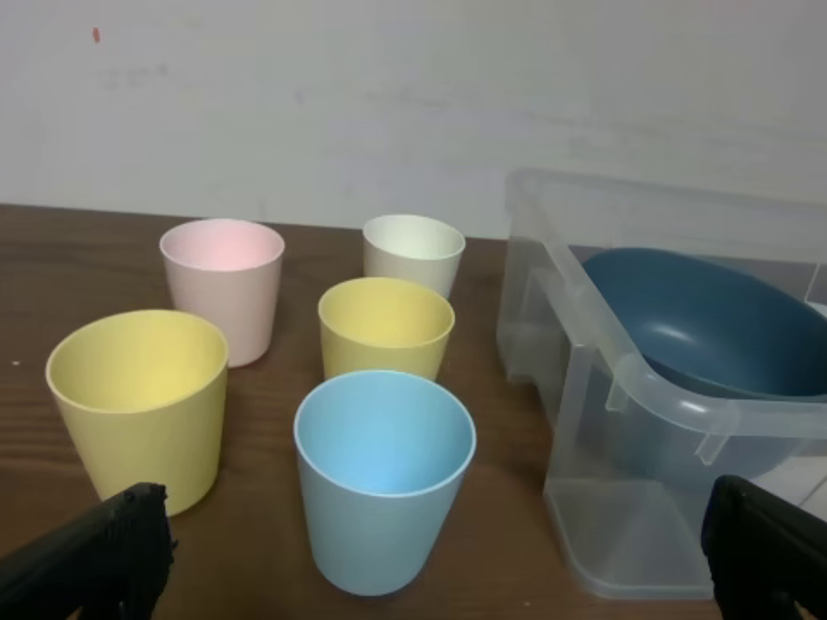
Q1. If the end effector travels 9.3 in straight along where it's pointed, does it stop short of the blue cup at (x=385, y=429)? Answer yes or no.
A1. No.

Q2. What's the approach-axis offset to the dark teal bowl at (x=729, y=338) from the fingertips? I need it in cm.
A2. The fingertips would draw level with the dark teal bowl at (x=729, y=338) after a forward move of 28.0 cm.

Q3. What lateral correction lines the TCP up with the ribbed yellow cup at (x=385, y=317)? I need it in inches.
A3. For the fingers to line up with the ribbed yellow cup at (x=385, y=317), the hand should shift 1.0 in to the left.

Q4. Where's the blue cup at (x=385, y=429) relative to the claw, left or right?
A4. Relative to my fingers, the blue cup at (x=385, y=429) is on my left.

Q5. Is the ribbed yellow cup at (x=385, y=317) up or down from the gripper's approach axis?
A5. In the end effector's frame, pointing straight at the ribbed yellow cup at (x=385, y=317) requires the gripper to move down.

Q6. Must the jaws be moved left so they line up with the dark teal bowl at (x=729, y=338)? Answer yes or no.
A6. No.

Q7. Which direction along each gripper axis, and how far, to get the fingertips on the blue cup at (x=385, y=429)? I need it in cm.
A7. The TCP reaches the blue cup at (x=385, y=429) after a tool-frame translation of 2.0 cm to the left, 10.2 cm down and 15.2 cm forward.

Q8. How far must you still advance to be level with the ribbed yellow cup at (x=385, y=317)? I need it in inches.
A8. Ignoring sideways offset, the ribbed yellow cup at (x=385, y=317) is ahead of the fingertips along the gripper's pointing direction by 9.5 in.

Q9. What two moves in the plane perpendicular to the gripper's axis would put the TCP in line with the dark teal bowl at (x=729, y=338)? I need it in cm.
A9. The alignment correction needed for the dark teal bowl at (x=729, y=338) in the gripper's frame is 21.8 cm to the right and 12.1 cm down.

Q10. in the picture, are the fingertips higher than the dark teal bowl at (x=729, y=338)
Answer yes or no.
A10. No.

